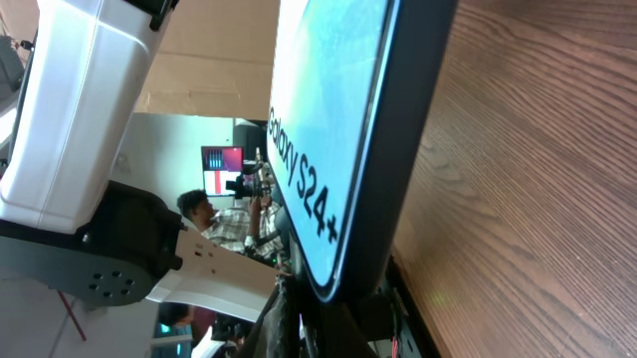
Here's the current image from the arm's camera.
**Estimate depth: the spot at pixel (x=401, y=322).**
45.0 cm

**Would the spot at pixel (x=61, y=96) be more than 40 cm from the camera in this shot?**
no

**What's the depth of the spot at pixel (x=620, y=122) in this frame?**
21.4 cm

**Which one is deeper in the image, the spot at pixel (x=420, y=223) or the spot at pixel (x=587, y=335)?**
the spot at pixel (x=420, y=223)

